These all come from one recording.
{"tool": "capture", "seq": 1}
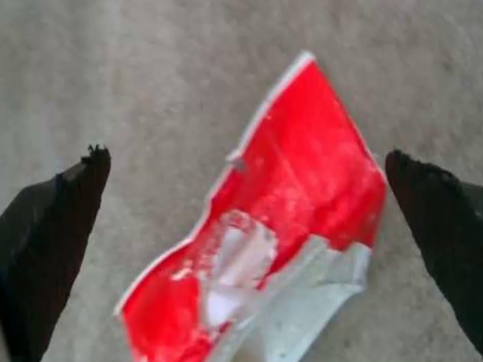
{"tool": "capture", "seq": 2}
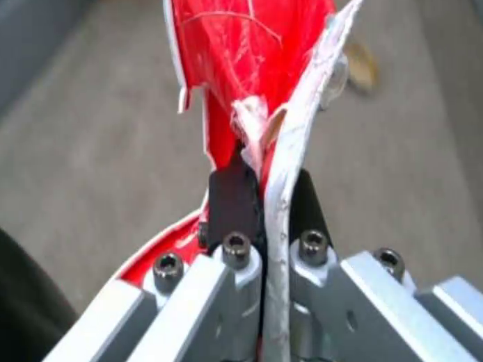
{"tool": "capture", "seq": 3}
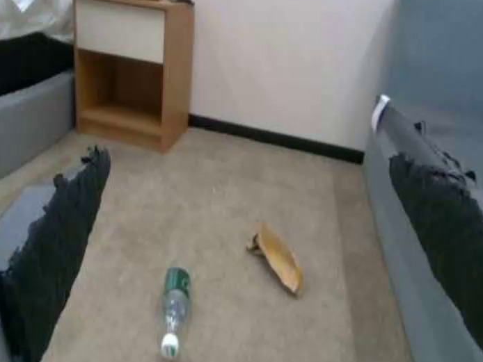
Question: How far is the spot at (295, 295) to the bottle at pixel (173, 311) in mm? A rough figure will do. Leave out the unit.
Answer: 307

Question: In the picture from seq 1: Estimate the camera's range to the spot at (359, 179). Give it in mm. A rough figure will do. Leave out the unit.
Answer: 160

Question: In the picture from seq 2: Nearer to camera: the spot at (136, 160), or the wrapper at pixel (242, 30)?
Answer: wrapper at pixel (242, 30)

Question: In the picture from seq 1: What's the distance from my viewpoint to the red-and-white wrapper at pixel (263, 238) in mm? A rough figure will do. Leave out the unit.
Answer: 160

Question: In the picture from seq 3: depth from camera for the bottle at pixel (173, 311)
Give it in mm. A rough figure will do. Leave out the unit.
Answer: 679

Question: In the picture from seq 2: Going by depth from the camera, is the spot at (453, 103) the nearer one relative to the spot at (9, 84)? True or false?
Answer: True

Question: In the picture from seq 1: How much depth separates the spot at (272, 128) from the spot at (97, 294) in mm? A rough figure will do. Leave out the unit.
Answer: 62

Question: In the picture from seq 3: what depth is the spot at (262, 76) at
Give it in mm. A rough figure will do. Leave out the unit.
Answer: 1520

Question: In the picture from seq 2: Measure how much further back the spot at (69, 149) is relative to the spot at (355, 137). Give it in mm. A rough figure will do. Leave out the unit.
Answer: 107

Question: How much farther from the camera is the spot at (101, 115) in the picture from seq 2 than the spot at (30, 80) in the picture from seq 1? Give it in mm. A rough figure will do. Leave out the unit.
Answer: 484

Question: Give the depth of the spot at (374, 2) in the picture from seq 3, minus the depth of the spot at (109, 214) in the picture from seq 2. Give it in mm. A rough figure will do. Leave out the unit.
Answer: 763

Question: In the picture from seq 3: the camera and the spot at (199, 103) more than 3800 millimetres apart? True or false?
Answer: False

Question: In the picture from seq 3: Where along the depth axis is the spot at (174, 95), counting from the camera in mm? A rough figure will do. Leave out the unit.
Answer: 1392

